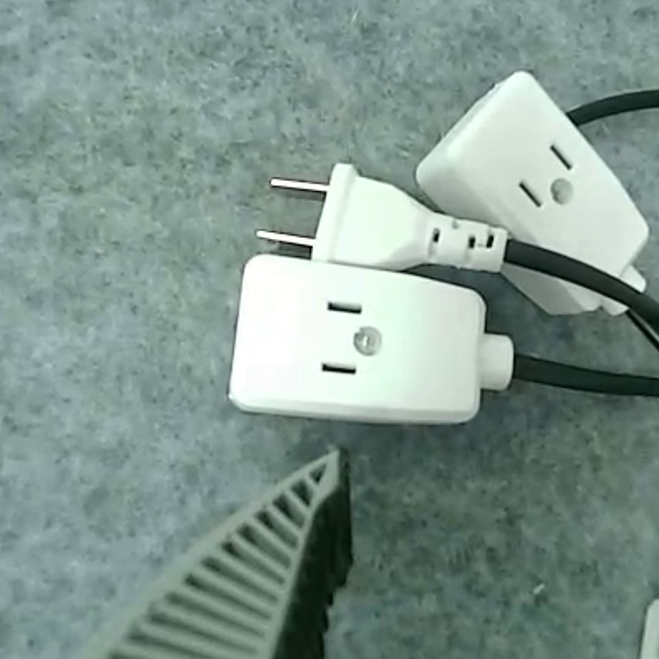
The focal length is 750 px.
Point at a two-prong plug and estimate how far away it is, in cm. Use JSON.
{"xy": [372, 224], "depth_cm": 15.7}
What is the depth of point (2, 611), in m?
0.140
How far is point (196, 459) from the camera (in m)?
0.154
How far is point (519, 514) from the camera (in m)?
0.168
